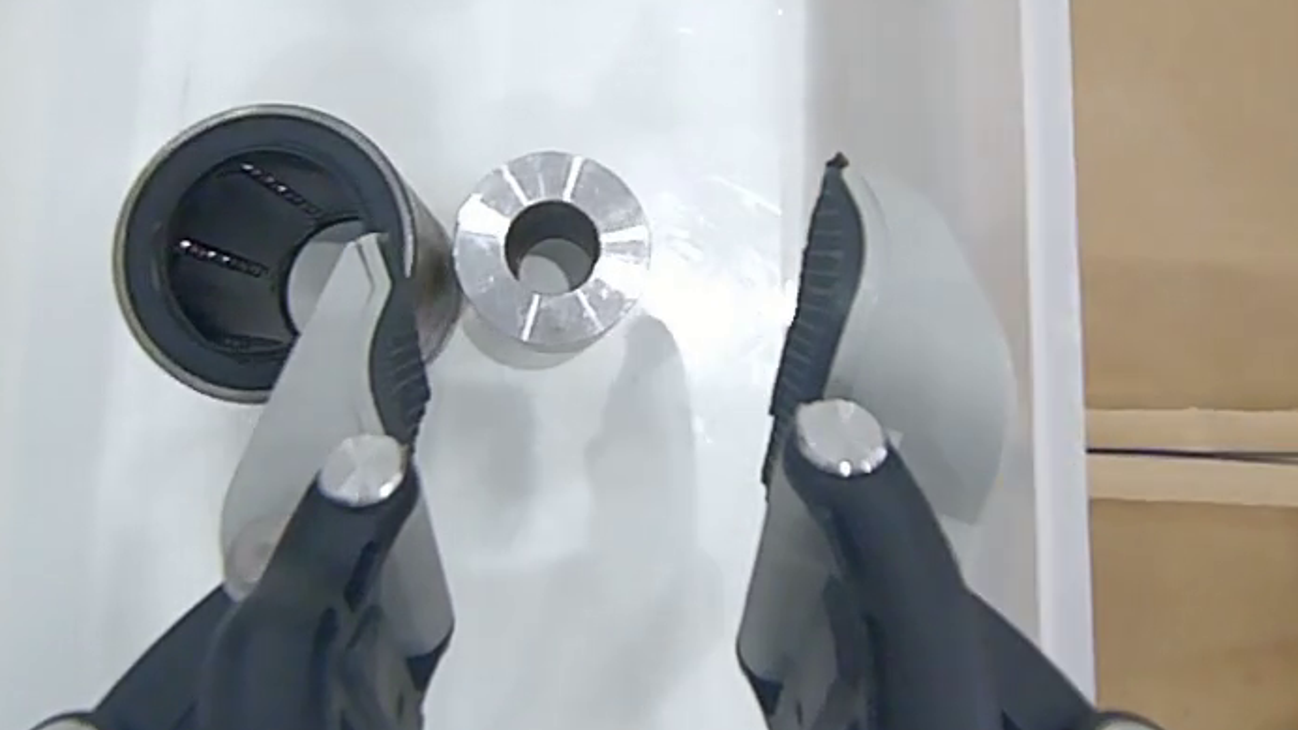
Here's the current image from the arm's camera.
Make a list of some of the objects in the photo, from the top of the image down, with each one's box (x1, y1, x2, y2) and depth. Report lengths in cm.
- silver metal cylinder: [114, 105, 460, 402]; 17.6 cm
- silver metal cylinder: [454, 152, 651, 364]; 18.5 cm

